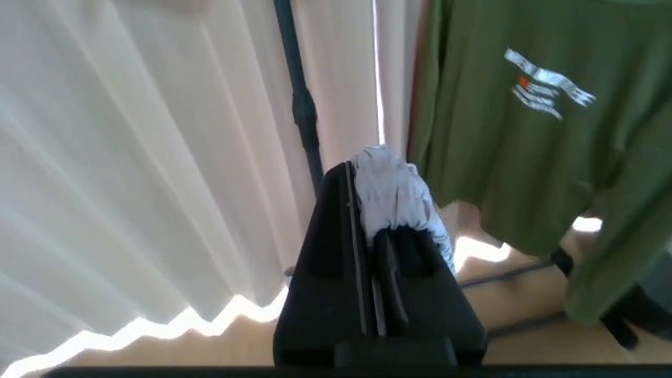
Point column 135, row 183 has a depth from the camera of 77.5 centimeters.
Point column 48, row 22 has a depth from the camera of 53.5 centimeters.
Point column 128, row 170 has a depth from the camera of 75.0 centimeters.
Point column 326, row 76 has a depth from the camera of 68.3 centimeters.
